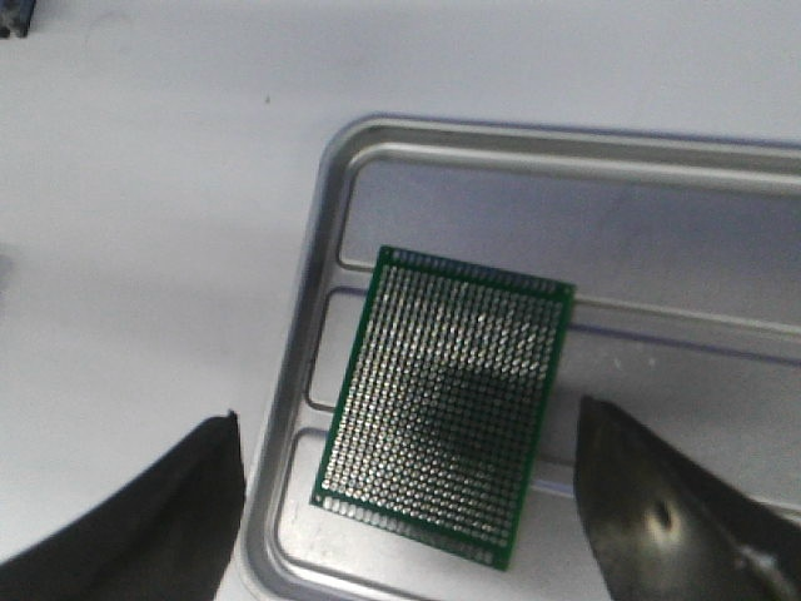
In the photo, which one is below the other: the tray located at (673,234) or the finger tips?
the finger tips
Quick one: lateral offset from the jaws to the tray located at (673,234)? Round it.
right 8 centimetres
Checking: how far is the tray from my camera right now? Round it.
18 centimetres
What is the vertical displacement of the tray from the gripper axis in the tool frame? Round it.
up 2 centimetres
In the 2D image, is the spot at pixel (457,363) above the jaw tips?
yes
